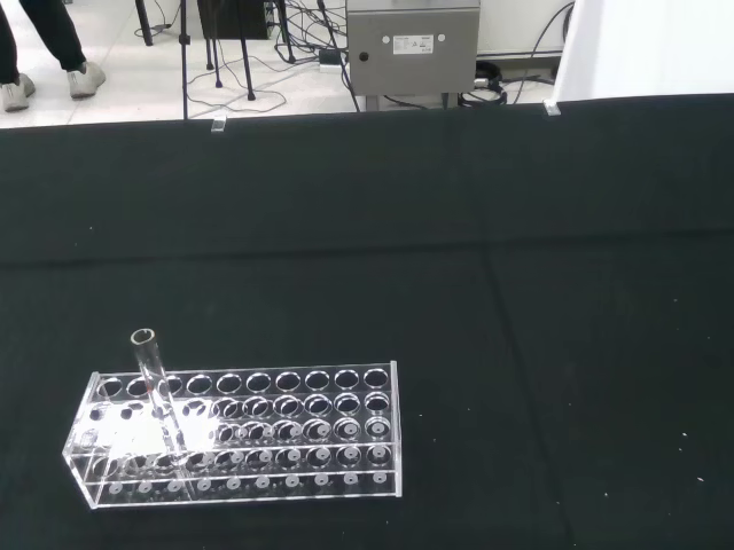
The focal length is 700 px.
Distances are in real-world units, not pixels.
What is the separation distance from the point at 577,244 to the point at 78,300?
1.824ft

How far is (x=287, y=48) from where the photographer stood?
3075 mm

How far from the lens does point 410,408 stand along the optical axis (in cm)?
63.2

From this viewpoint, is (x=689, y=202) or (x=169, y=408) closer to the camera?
(x=169, y=408)

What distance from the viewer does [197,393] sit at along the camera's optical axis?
2.020 feet

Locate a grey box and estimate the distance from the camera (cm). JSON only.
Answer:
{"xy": [412, 46], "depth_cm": 224.6}

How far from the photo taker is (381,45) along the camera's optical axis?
223.3 cm

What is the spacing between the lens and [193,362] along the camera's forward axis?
2.234ft

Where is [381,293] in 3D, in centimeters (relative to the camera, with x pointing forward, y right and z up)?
(75.1, 1.2, -1.9)

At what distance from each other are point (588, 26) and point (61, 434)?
1787mm

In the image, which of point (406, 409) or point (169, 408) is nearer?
point (169, 408)

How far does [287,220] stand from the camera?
0.857 meters

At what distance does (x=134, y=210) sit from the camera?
0.882m

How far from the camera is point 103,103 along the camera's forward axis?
8.898 ft

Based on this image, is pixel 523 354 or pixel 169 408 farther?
pixel 523 354

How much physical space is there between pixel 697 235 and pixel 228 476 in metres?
0.586

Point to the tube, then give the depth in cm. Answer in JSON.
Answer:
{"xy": [151, 379], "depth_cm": 52.1}

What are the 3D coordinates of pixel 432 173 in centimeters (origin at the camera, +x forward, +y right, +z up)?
(93.0, 8.3, 13.7)

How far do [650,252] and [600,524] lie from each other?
0.359 meters
